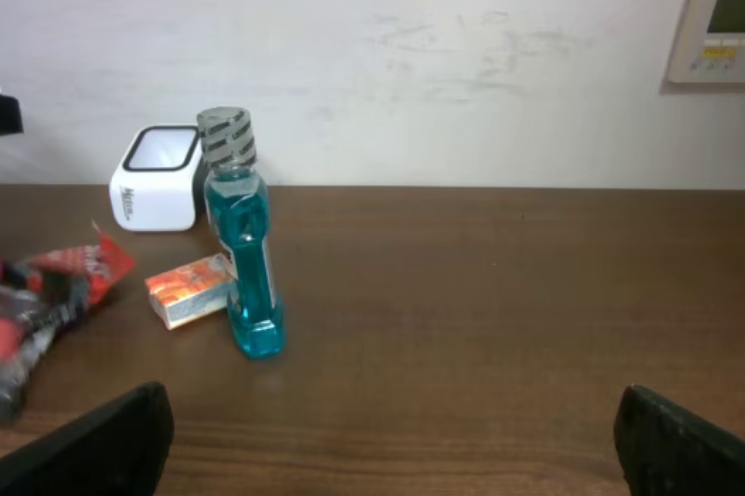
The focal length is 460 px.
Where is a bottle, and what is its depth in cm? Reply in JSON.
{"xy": [235, 190], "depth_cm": 27.9}
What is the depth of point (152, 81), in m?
0.57
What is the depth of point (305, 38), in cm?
54.3
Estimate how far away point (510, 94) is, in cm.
56.8
